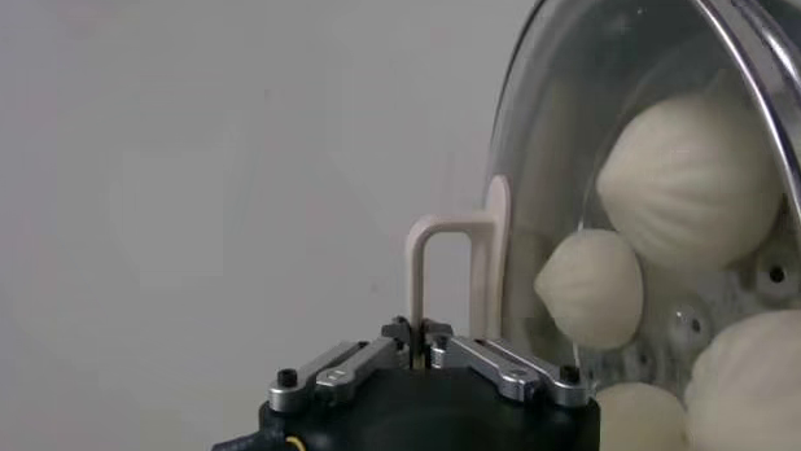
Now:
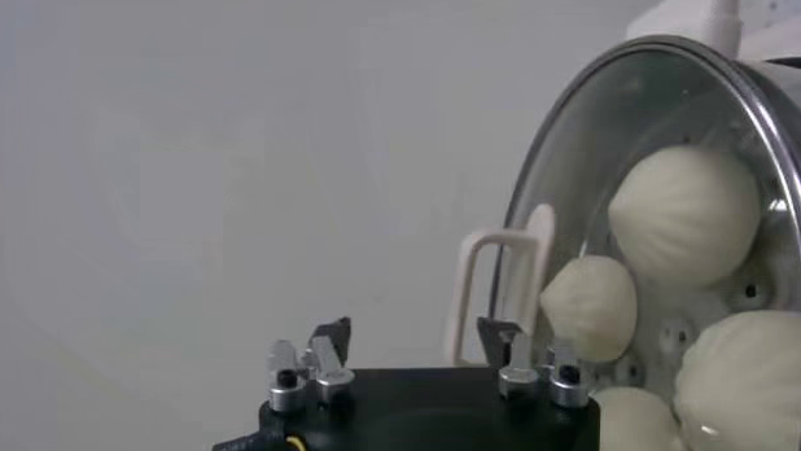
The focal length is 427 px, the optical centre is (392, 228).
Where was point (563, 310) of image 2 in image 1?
[561, 294]
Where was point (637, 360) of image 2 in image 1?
[646, 349]
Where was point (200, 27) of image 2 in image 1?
[158, 14]
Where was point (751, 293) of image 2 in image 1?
[777, 277]
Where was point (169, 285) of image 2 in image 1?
[165, 288]
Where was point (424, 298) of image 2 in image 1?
[426, 279]
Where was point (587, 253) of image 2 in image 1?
[587, 227]
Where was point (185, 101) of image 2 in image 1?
[154, 96]
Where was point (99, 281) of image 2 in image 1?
[96, 291]
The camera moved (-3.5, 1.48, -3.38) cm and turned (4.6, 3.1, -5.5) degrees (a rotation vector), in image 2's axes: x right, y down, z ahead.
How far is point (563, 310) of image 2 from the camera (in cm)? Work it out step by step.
Same point in image 1: (561, 294)
Lens distortion: small
With the camera's turn undone = (561, 294) rotated by (-4.6, -3.1, 5.5) degrees = (529, 343)
Parallax in x = 529 - 563 = -34 px
Pixels from centre = 529 - 392 = 137 px
Depth = (focal length * move right - pixels from centre * move ahead) / parallax = (427 * (-3.5) - 137 * (-3.38)) / (-34) = (-1494.5 - (-463.06)) / (-34) = -1031.44 / (-34) = 30.3 cm
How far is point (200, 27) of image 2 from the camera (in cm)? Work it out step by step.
Same point in image 1: (158, 14)
Lens distortion: small
With the camera's turn undone = (158, 14) rotated by (-4.6, -3.1, 5.5) degrees = (157, 28)
Parallax in x = 157 - 200 = -43 px
Pixels from centre = 157 - 392 = -235 px
Depth = (focal length * move right - pixels from centre * move ahead) / parallax = (427 * (-3.5) - (-235) * (-3.38)) / (-43) = (-1494.5 - 794.3) / (-43) = -2288.8 / (-43) = 53.2 cm
